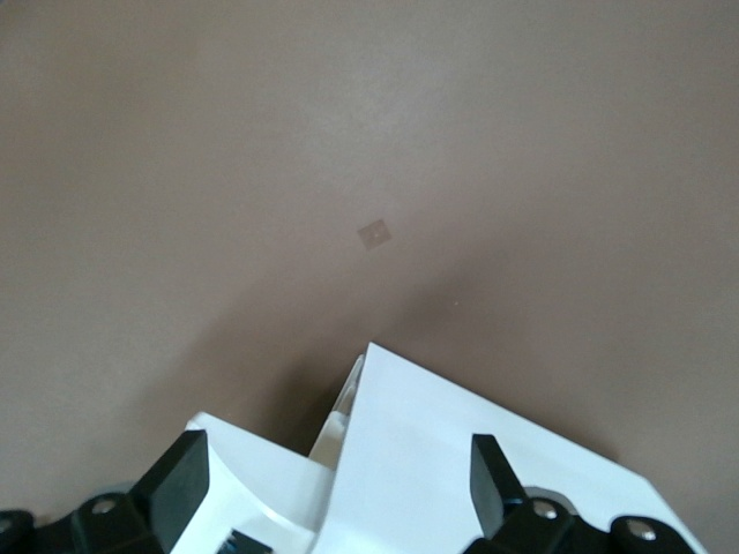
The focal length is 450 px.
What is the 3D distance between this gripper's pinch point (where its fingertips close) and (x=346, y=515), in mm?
89

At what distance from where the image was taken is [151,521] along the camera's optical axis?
0.371 ft

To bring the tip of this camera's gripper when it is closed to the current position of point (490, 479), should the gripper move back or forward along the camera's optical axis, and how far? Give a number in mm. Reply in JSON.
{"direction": "back", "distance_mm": 44}

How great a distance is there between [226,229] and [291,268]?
8.0 cm

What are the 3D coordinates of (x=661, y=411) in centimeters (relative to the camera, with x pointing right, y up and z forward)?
(32.5, -15.0, 49.9)

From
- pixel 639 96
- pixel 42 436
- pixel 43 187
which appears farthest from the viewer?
pixel 42 436

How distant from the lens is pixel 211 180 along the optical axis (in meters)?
0.465

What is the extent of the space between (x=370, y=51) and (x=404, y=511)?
0.397 meters

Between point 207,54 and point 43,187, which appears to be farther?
point 43,187

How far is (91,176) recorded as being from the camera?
18.43 inches

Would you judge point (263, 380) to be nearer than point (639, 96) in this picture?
No

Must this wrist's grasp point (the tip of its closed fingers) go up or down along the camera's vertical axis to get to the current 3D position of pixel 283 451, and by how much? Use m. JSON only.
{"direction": "down", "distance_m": 0.049}

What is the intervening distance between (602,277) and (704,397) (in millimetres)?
187

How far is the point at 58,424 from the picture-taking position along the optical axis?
53.2cm

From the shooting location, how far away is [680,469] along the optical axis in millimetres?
513

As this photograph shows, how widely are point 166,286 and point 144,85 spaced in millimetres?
208

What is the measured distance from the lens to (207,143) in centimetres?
45.7

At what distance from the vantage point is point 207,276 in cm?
48.7

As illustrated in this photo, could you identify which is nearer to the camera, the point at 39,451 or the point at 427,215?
the point at 427,215

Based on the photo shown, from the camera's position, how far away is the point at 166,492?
0.392ft

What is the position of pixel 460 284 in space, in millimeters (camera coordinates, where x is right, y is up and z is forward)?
(94, -6, 478)

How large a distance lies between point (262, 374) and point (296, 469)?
0.251 metres

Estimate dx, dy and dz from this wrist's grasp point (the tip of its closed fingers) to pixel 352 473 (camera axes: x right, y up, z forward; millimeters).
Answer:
(-1, -55, 99)

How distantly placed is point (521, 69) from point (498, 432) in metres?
0.350

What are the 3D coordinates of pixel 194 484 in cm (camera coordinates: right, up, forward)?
(-5.6, -6.5, 14.0)

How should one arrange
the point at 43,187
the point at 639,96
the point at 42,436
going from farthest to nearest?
1. the point at 42,436
2. the point at 43,187
3. the point at 639,96

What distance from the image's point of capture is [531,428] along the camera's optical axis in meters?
0.479
